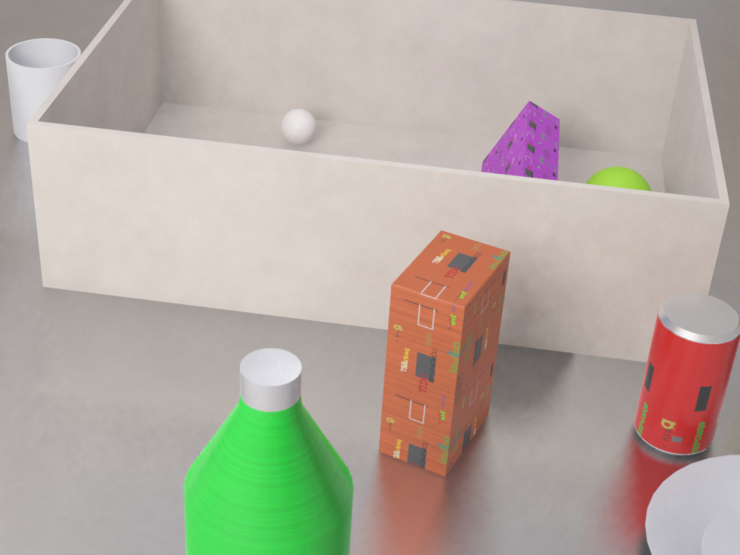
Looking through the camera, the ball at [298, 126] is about 1.4 m away.
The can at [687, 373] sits 1.0 m from the camera.
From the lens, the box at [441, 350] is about 1.0 m away.
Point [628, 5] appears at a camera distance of 1.9 m.
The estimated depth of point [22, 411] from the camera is 1.1 m.
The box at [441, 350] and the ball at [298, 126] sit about 0.5 m from each other.
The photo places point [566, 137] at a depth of 1.5 m.
